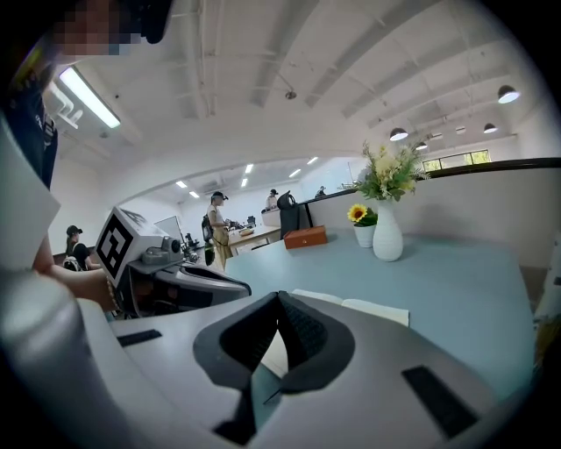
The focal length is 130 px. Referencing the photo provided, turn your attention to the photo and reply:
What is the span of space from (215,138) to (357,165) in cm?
468.0

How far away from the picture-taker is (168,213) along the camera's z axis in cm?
412.2

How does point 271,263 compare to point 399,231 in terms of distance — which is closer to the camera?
point 399,231

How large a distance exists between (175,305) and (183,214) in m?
5.877

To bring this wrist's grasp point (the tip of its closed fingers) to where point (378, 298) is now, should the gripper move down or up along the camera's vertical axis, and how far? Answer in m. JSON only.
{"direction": "down", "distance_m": 0.111}

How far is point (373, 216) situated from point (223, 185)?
5.198 meters

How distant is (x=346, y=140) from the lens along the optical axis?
10.915 ft

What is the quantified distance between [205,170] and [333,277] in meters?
2.784

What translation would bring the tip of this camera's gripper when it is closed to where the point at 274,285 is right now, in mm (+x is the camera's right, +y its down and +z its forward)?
(-10, 148, 327)

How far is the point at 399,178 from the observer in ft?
0.826

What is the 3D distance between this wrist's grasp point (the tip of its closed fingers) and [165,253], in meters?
0.134

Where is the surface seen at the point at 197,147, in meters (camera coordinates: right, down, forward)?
(-1.648, -1.599, 2.173)

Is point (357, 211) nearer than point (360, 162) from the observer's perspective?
Yes

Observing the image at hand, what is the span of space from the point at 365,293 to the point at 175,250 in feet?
1.293

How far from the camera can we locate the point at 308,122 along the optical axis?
9.389 ft

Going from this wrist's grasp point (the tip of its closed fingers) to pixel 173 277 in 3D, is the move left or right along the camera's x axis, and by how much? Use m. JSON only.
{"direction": "left", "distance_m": 0.099}

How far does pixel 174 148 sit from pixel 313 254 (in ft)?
10.424

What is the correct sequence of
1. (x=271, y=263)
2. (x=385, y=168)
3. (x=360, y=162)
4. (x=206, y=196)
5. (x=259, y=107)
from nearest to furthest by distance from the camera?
(x=385, y=168), (x=271, y=263), (x=259, y=107), (x=360, y=162), (x=206, y=196)

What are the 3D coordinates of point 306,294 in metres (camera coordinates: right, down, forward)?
(0.074, 0.186, 0.340)

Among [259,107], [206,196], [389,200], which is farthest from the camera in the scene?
[206,196]

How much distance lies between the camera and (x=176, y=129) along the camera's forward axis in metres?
1.966

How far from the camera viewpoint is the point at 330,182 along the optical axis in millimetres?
4724

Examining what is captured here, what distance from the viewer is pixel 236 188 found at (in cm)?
493.1

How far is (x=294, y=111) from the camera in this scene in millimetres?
2717

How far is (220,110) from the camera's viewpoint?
2.164 m

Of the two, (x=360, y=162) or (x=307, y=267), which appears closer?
(x=307, y=267)

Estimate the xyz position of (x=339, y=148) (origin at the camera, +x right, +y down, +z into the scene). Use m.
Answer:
(1.730, -2.268, 3.294)
